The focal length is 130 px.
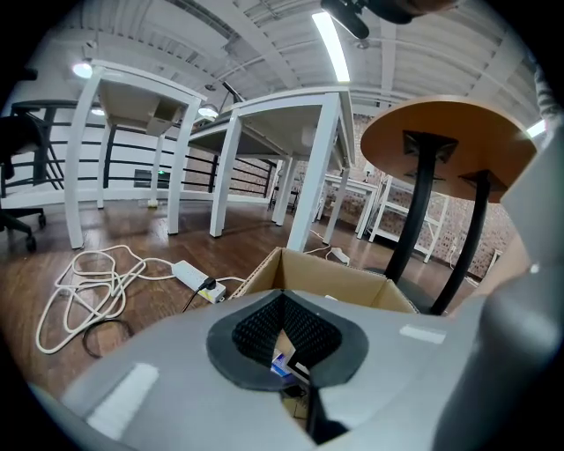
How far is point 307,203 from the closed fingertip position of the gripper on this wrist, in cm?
35.3

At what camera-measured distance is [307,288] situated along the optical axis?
0.32 metres

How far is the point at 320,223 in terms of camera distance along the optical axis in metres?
2.14

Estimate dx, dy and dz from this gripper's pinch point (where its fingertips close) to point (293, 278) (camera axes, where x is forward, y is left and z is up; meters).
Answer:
(0.210, -0.023, -0.081)

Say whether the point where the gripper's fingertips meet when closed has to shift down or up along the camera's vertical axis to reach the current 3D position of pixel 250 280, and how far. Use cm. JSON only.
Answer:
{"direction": "down", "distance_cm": 3.1}

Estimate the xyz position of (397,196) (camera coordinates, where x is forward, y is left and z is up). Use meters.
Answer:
(1.951, -2.133, 0.528)

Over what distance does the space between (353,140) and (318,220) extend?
1.75 m

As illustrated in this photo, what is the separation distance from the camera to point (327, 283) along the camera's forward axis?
30.1cm

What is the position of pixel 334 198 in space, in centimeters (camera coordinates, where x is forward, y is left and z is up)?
(256.7, -107.5, 54.9)

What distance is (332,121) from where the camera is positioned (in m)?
0.35

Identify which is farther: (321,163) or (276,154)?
(276,154)

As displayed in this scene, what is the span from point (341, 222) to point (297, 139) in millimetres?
1987

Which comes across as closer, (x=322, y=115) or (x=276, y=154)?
(x=322, y=115)

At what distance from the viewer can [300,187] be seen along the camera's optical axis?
291.2 cm

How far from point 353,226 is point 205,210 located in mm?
2507

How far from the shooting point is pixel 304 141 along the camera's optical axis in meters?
0.62

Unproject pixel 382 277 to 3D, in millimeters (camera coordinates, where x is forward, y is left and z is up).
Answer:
(268, -247, -129)

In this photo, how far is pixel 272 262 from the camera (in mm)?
276

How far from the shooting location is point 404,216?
74.08 inches

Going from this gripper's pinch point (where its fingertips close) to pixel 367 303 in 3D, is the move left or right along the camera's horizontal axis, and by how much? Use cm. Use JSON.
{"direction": "right", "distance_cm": 21.6}

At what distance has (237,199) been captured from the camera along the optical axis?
97.60 inches

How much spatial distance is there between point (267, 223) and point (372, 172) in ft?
5.64

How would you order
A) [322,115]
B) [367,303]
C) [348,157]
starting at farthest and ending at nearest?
[348,157] > [322,115] > [367,303]

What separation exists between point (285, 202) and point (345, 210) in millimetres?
1710

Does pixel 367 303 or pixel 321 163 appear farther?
pixel 321 163

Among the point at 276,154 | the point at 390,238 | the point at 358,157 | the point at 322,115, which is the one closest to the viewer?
the point at 322,115

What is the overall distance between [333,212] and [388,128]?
77.2cm
